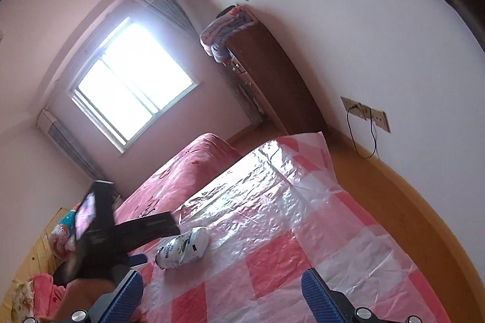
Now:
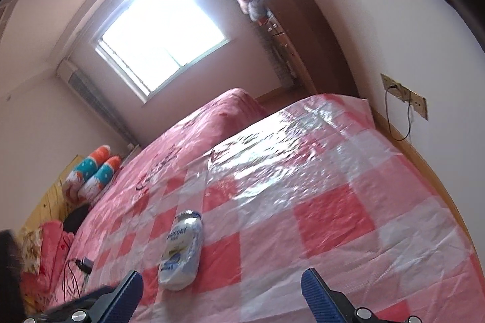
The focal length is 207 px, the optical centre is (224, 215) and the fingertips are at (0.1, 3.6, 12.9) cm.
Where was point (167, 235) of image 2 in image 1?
[149, 286]
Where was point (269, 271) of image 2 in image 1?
[227, 313]
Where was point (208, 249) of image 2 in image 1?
[181, 298]
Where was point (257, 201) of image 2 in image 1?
[217, 254]
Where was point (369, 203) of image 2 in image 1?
[308, 245]
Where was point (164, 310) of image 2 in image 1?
out of view
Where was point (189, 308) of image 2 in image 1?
out of view
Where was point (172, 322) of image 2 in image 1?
out of view
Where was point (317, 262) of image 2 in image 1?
[263, 302]
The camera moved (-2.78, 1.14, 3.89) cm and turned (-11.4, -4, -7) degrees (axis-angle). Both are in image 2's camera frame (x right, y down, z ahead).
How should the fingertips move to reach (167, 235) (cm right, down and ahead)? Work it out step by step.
In image 1: (149, 286)
Lens distortion: small
Corrected for the turn = (149, 286) rotated by (11.4, 4, 7) degrees = (163, 233)
Shift in x = 163 - 167 = -4 px, too small to triangulate
Estimated depth ≈ 28.7 cm
Right of the camera ≈ -8.2 cm
Down from the camera ≈ 2.9 cm
From the fingertips = (right, down, depth) - fingertips = (-8.2, 2.9, 28.7) - (0.1, 3.6, 12.9) = (-8.3, -0.7, 15.8) cm
Would closing now pinch that exact spot? no
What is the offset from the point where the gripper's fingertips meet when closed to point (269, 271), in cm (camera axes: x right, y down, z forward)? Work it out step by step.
In image 1: (227, 313)
Lens distortion: small
Corrected for the turn = (227, 313) rotated by (11.4, 4, 7) degrees = (232, 267)
Shift in x = 232 - 269 = -37 px
Pixels from centre = 232 - 224 = 8 px
Depth = (focal length * move right - pixels from centre * move ahead) / shift = (207 * (-2.78) - 8 * 3.89) / (-37) = (-575.46 - 31.12) / (-37) = -606.58 / (-37) = 16.4 cm
Right of the camera ≈ 3.7 cm
Down from the camera ≈ 4.6 cm
From the fingertips = (right, down, depth) - fingertips = (3.7, 4.6, 16.4) - (0.1, 3.6, 12.9) = (3.6, 1.0, 3.5) cm
Would closing now pinch that exact spot? no
